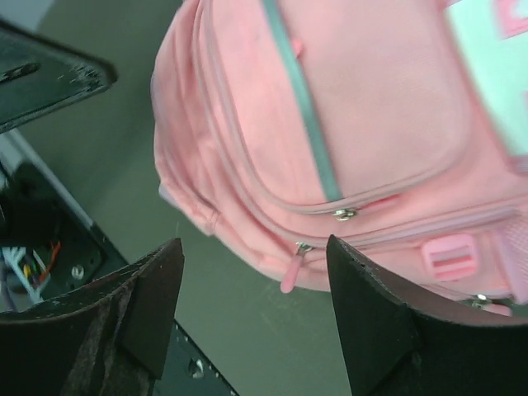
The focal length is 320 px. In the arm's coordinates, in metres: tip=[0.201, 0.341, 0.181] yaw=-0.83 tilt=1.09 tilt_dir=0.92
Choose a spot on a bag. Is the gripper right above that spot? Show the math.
Bag: at (363, 107)
Going straight down, the gripper lands at: (303, 251)
Error right in the image ~ 0.051 m
Error up in the image ~ 0.093 m
Image right, in the arm's axes = (cos(yaw), sin(yaw)) = (cos(-0.83), sin(-0.83)) = (0.675, -0.738)
Image up, in the arm's axes = (-sin(yaw), cos(yaw)) = (0.738, 0.675)
Move = error right * image right + error up * image up = 0.051 * (0.675, -0.738) + 0.093 * (0.738, 0.675) = (0.103, 0.025) m
Goal = tip + move = (0.201, 0.341) + (0.103, 0.025) = (0.304, 0.366) m
Length of the move = sqrt(0.103**2 + 0.025**2) = 0.106 m
Lined up (within 0.02 m)? 0.106 >= 0.02, so no
